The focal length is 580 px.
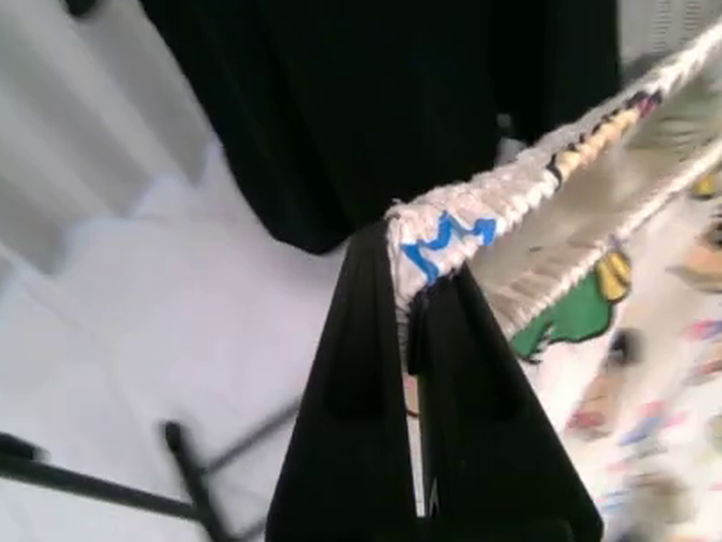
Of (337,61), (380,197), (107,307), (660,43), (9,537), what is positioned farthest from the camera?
(107,307)

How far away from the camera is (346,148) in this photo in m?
0.52

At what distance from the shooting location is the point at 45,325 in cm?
130.4

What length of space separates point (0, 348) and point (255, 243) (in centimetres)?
62.8

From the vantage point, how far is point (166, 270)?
130.8cm

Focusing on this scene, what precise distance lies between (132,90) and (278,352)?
61.8 cm

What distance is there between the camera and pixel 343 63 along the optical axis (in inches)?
16.99

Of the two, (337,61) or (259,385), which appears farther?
(259,385)

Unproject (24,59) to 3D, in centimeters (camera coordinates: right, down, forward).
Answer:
(-62.4, -39.2, 105.0)

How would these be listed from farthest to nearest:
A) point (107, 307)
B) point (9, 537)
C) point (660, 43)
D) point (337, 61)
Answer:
point (107, 307) > point (9, 537) > point (660, 43) > point (337, 61)

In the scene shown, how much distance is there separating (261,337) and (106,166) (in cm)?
54.4

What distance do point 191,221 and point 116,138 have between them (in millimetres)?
247

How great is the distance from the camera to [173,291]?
1278 mm

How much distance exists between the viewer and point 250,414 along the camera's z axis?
43.59 inches

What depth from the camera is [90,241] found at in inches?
54.84

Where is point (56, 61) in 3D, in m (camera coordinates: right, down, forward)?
(-0.586, -0.403, 1.093)

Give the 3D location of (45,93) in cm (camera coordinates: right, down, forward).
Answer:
(-61.9, -34.8, 111.6)

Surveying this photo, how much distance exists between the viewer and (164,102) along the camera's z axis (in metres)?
1.26

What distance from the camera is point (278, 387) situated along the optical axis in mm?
1120

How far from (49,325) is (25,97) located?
19.98 inches

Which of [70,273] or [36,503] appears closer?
[36,503]

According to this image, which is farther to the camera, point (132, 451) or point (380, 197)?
point (132, 451)

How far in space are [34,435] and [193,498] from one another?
0.41 m
